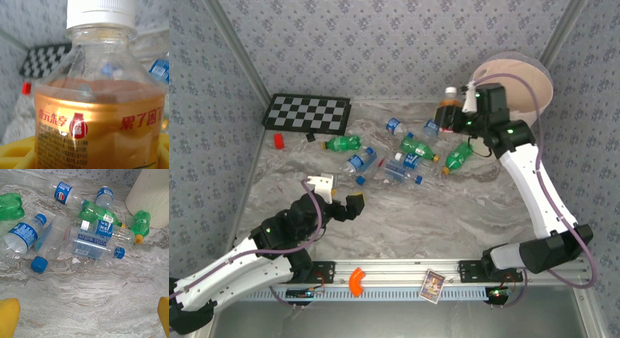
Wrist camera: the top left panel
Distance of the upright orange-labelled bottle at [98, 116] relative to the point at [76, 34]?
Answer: I get 5.6 cm.
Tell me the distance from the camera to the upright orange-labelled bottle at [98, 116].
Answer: Depth: 5.4 cm.
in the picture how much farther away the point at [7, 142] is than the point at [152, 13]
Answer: by 23.6 cm
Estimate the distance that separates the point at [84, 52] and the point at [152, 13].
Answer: Roughly 49.0 cm in a straight line.
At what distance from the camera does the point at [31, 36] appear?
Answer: The depth is 75.7 cm.
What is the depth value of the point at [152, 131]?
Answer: The point at [152, 131] sits about 5.9 cm away.
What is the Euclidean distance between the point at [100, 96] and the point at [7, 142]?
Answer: Around 78.4 cm.
